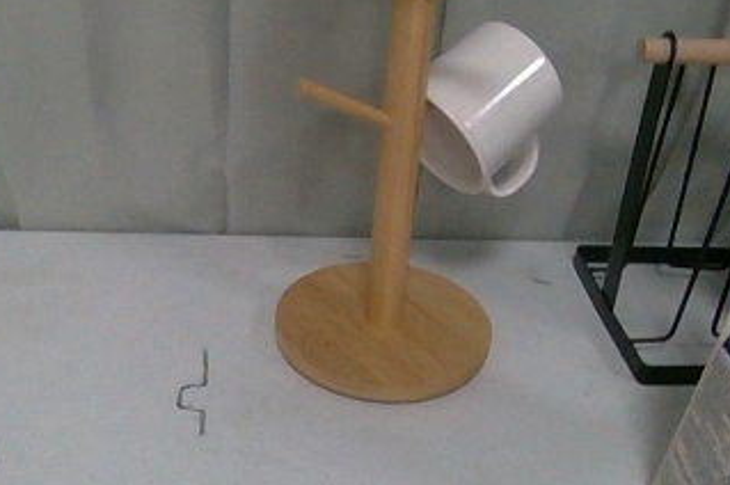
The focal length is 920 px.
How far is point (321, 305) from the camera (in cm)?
54.6
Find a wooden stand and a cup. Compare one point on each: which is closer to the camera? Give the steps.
Wooden stand: at (383, 332), depth: about 52.5 cm
Cup: at (495, 88), depth: about 46.7 cm
Compare the depths: 46.7 < 52.5
Closer to the camera: cup
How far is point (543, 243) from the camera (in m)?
0.636
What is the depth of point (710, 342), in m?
0.528
